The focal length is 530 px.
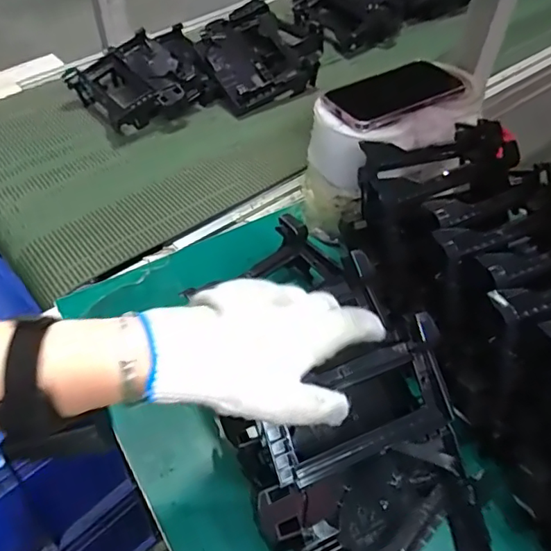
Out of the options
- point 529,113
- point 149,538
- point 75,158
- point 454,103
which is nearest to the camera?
point 454,103

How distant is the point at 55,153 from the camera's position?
0.84 m

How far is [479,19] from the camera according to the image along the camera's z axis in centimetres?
63.0

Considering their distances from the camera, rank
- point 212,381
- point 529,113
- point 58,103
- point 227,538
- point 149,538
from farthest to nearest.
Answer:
point 529,113
point 149,538
point 58,103
point 227,538
point 212,381

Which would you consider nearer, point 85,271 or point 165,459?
point 165,459

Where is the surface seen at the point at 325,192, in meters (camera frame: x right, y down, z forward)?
(0.062, -0.101, 0.643)

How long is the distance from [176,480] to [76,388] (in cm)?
20.1

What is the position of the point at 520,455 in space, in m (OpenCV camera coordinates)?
(0.199, 0.146, 0.428)

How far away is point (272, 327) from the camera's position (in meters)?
0.35

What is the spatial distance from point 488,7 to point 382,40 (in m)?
0.46

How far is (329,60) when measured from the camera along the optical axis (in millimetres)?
1039

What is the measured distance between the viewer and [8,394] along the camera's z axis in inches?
12.25

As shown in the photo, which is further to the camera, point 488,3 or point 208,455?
point 488,3

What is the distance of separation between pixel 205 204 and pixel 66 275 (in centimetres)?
21.2

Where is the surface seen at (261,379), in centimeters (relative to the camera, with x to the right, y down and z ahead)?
(-0.9, 6.6, 33.5)

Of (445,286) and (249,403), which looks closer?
(249,403)

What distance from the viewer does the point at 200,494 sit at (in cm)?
47.0

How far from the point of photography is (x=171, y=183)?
30.34 inches

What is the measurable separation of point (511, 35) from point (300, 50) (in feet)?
1.50

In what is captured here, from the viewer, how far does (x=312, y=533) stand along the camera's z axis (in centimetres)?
39.9

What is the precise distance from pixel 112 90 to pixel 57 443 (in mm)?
765

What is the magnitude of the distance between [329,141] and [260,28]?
45.7cm

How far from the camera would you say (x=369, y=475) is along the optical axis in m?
0.43
